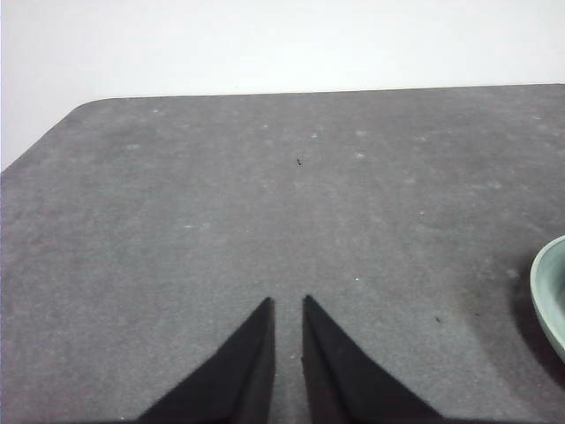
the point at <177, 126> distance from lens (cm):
57.8
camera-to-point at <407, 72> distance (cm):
70.8
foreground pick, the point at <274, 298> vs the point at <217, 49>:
point at <274, 298>
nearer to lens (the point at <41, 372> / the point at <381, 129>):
point at <41, 372>
